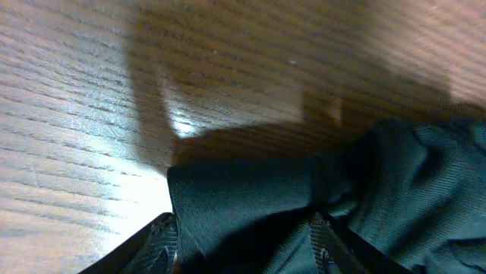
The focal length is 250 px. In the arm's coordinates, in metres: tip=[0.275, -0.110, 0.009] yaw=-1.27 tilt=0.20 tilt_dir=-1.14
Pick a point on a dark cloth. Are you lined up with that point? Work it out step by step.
Dark cloth: pixel (400, 186)
Going straight down, the gripper lands at: (240, 216)
Gap right in the picture: about 0.054 m
Gap up in the picture: about 0.019 m
Picture right, in the arm's axes = (cos(yaw), sin(yaw)) = (cos(-1.27), sin(-1.27)) = (0.296, -0.955)
Picture up, in the arm's axes = (-sin(yaw), cos(yaw)) = (0.955, 0.296)
Move = gap right * picture right + gap up * picture up = 0.054 * (0.296, -0.955) + 0.019 * (0.955, 0.296) = (0.034, -0.046) m
Goal = tip + move = (0.275, -0.110) + (0.034, -0.046) = (0.309, -0.156) m
Length of the move = sqrt(0.034^2 + (-0.046)^2) = 0.057 m
Lined up (within 0.02 m)? 0.057 >= 0.02, so no
